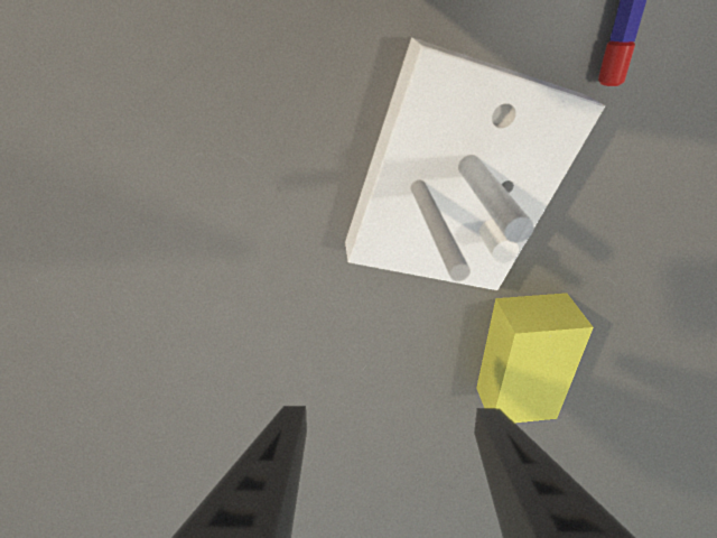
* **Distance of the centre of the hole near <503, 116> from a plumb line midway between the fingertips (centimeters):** 5.9 centimeters
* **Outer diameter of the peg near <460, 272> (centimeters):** 0.5 centimeters
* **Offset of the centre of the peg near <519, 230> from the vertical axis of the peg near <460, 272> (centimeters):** 1.6 centimeters
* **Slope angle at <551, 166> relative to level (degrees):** 0°
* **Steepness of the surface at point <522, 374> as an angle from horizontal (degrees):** 0°
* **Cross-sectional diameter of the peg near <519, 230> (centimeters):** 0.7 centimeters
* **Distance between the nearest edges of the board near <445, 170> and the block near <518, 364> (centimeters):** 1.6 centimeters
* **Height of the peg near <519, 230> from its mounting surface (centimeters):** 3.8 centimeters
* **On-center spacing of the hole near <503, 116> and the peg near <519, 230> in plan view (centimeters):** 1.6 centimeters
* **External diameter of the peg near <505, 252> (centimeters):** 0.8 centimeters
